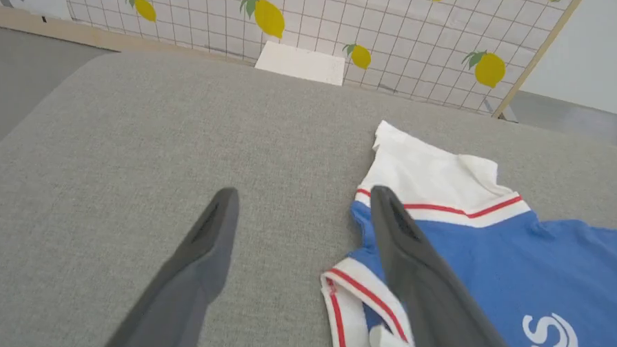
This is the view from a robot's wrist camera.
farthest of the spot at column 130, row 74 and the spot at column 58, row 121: The spot at column 130, row 74.
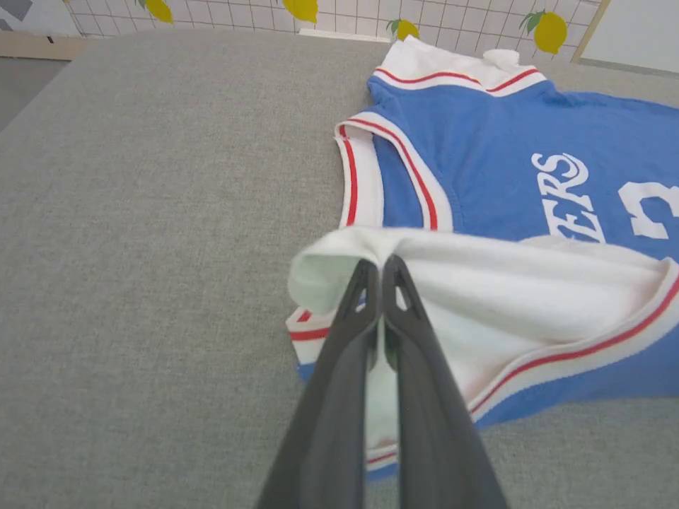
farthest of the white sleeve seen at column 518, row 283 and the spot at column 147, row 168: The spot at column 147, row 168.
